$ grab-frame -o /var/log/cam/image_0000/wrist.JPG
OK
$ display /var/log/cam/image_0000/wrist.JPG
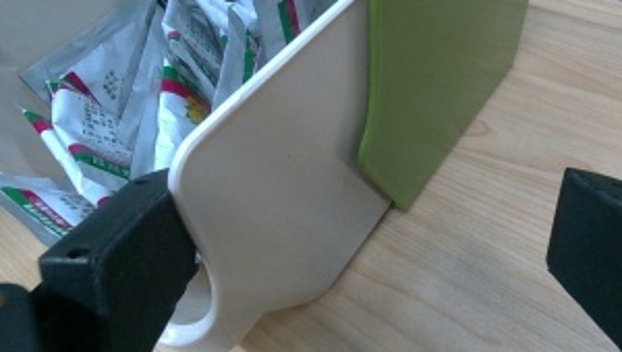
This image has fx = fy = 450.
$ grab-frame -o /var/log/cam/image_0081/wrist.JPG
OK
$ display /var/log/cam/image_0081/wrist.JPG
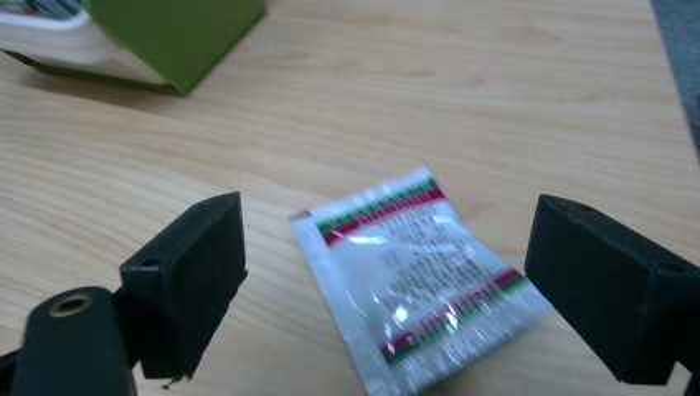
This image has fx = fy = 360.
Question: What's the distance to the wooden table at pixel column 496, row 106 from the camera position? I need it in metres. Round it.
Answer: roughly 0.21m

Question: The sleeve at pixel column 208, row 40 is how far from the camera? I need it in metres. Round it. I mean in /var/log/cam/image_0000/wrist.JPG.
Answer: roughly 0.19m

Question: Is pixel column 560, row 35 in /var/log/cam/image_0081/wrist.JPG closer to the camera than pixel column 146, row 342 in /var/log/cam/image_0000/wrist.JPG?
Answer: no

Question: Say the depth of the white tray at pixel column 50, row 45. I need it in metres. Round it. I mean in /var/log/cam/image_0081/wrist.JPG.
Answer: roughly 0.18m

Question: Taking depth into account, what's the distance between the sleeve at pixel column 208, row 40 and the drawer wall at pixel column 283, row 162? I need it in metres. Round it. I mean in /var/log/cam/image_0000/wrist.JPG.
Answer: roughly 0.11m

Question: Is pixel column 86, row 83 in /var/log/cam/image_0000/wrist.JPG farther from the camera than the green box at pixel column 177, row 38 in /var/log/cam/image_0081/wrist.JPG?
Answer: no

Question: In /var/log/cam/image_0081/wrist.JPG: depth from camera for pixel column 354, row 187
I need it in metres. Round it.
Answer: roughly 0.18m

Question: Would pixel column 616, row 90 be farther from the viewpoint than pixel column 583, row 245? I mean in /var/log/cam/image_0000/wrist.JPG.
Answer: yes

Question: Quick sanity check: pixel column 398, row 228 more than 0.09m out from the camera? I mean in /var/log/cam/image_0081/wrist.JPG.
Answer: yes

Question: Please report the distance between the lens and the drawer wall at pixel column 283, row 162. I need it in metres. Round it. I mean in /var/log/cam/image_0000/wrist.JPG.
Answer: roughly 0.10m

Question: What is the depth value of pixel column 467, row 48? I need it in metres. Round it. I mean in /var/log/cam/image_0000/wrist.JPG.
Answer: roughly 0.17m

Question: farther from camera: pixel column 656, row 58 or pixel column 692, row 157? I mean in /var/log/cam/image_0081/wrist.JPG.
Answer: pixel column 656, row 58

